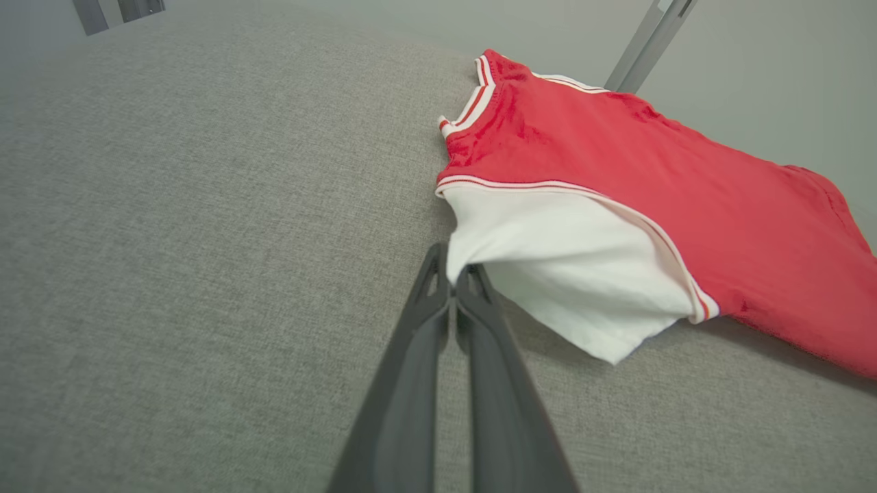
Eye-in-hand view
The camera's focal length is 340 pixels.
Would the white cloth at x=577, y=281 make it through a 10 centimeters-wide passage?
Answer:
yes
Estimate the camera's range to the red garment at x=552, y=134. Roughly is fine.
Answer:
around 25 centimeters
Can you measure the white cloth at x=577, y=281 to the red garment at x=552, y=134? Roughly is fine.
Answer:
around 15 centimeters
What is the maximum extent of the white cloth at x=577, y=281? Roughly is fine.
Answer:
around 12 centimeters
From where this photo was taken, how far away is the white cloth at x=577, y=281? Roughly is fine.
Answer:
around 14 centimeters
